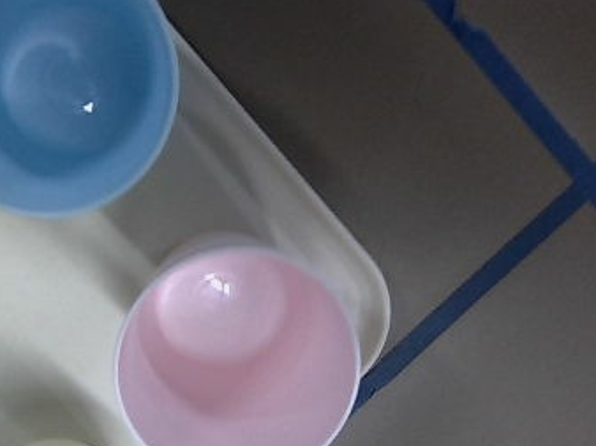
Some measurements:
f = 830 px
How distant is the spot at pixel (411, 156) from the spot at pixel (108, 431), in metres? Just about 0.163 m.
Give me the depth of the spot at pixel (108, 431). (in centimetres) Roughly 32.5 cm from the viewpoint.
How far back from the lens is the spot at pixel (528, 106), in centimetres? Maybe 32.9 cm.
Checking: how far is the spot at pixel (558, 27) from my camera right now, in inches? About 12.8 in.
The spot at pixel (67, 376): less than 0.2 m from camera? nope
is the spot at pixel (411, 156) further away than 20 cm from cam yep
